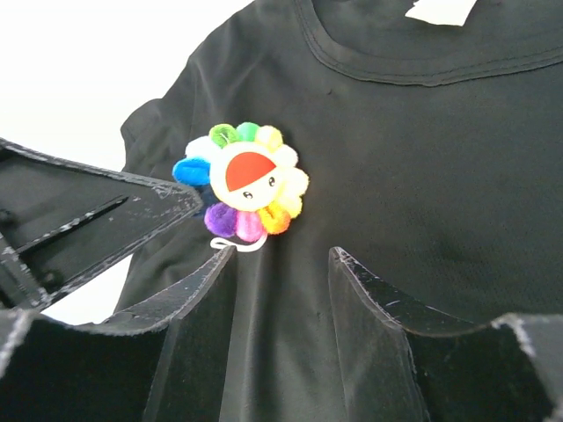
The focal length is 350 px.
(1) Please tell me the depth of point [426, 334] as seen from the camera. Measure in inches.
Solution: 1.8
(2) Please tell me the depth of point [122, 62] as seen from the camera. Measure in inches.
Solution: 15.3
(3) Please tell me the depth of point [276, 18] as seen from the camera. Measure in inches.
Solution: 9.4
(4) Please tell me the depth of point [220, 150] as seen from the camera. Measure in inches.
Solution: 7.4
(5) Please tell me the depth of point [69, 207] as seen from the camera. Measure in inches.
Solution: 5.8
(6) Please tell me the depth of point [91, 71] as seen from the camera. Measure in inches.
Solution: 15.1
